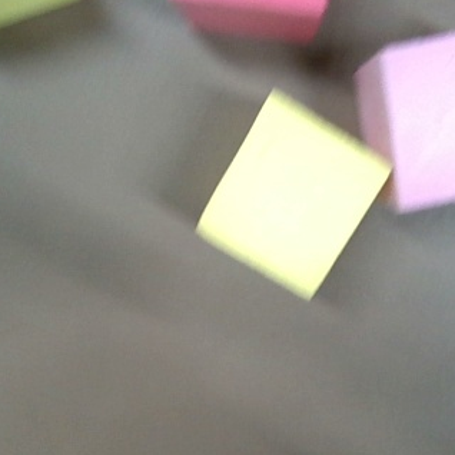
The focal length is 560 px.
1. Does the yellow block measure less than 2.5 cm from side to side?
No
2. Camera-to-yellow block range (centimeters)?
Approx. 22.7 cm
